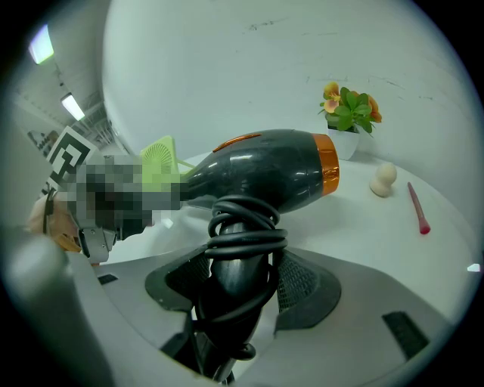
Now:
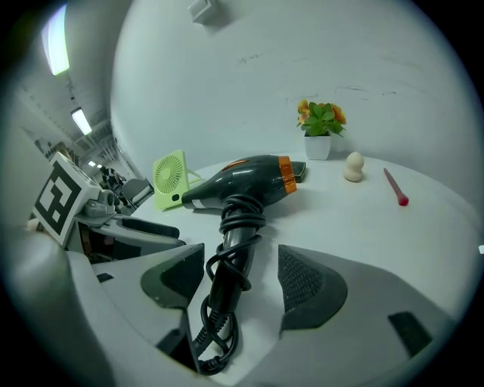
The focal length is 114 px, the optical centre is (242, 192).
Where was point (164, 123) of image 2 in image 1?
[157, 102]
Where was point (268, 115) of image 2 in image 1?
[283, 95]
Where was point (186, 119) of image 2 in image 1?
[181, 97]
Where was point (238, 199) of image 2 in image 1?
moved
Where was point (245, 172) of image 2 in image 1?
moved
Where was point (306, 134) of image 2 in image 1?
[330, 126]
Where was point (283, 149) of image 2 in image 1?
hidden
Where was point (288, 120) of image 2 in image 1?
[307, 105]
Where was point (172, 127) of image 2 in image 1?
[165, 106]
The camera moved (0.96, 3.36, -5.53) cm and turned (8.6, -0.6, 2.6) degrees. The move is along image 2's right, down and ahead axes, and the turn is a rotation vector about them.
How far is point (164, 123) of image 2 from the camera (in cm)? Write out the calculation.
Match in image 1: (157, 102)
Lens distortion: too large to triangulate
Estimated depth ≈ 55.3 cm
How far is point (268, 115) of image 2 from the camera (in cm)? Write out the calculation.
Match in image 1: (283, 95)
Lens distortion: too large to triangulate
Estimated depth ≈ 29.7 cm
